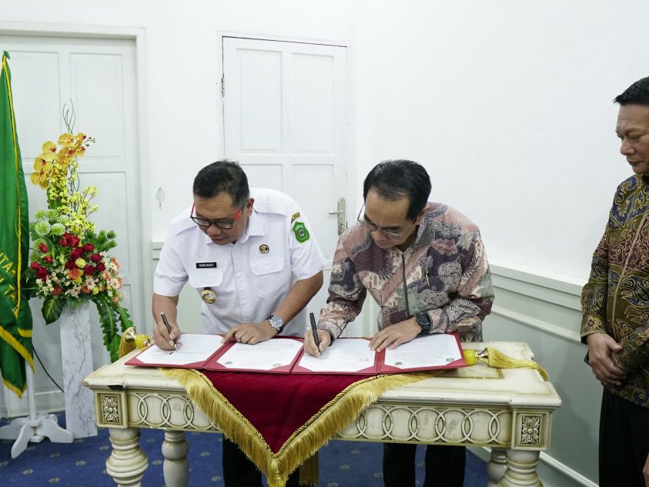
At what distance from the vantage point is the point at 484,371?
167cm

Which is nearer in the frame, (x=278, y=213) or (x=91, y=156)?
(x=278, y=213)

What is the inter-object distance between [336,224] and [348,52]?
3.81ft

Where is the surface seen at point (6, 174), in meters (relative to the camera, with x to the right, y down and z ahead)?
(-1.61, -0.35, 3.00)

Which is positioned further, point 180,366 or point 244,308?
point 244,308

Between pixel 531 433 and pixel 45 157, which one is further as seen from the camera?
pixel 45 157

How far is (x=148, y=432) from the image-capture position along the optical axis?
3319mm

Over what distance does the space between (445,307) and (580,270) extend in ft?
2.58

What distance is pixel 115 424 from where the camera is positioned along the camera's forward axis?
170 centimetres

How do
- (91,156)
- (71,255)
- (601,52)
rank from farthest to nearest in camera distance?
1. (91,156)
2. (71,255)
3. (601,52)

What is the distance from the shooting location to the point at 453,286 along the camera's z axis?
1.85 metres

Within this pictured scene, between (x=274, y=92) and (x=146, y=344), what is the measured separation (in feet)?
7.43

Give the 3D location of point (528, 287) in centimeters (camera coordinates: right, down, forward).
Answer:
(90, 19, 257)

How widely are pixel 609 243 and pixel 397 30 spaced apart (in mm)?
2235

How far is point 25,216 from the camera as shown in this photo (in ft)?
10.0

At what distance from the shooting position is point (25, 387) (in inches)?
128

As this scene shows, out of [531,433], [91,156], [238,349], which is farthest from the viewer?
[91,156]

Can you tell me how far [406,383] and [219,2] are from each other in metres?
2.89

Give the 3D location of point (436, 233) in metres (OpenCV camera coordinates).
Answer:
(0.35, -0.03, 1.81)

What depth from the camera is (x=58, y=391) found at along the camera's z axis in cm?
365

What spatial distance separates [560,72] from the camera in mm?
2368

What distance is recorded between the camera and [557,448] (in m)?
2.52

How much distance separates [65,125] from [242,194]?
203 cm
